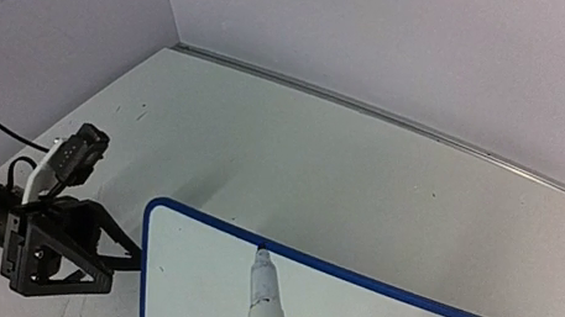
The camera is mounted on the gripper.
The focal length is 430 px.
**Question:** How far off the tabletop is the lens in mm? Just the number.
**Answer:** 412

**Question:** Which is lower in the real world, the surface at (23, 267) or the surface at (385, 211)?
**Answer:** surface at (385, 211)

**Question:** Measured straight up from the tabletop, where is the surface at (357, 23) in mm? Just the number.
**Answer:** 126

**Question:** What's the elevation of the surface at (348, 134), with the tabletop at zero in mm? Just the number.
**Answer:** 0

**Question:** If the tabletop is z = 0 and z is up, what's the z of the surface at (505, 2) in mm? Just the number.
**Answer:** 218

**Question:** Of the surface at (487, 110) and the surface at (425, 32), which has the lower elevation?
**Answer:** surface at (487, 110)

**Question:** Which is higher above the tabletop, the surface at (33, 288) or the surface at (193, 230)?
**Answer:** surface at (193, 230)

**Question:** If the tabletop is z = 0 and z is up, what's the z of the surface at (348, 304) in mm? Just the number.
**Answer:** 182

